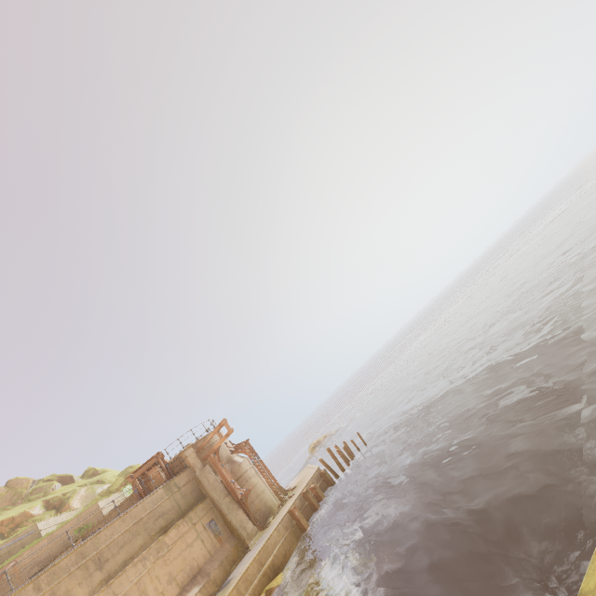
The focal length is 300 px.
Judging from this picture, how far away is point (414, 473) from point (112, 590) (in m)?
14.8

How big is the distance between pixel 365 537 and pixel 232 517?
8598mm

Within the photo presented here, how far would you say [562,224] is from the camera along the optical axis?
49219 mm

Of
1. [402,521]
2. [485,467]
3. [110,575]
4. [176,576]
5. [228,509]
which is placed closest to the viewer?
[485,467]

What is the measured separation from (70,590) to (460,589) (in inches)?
605

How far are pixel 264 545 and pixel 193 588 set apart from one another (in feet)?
12.3

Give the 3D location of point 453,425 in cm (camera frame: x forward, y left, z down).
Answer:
(1652, -859, 704)

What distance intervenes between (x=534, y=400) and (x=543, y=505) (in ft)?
18.5

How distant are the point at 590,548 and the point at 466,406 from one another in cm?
1187

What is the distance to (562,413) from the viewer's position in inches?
400

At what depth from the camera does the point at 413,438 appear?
19828 mm

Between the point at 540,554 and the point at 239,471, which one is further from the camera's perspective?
the point at 239,471

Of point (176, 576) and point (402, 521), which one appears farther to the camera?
point (176, 576)

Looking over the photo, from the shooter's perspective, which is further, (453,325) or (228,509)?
(453,325)

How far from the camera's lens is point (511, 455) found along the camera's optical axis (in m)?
10.4

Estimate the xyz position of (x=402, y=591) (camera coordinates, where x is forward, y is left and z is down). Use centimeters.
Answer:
(868, -305, 856)

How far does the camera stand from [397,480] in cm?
1625

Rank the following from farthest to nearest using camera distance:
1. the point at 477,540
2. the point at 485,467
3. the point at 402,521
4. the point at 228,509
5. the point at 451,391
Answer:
the point at 451,391
the point at 228,509
the point at 402,521
the point at 485,467
the point at 477,540

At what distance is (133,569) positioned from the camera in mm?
14062

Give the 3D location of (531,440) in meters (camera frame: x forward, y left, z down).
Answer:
(10.28, -8.05, 4.93)

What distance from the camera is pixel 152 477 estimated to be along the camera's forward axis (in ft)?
61.6

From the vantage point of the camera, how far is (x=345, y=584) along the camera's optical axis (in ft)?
36.0

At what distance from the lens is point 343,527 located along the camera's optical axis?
16.6m
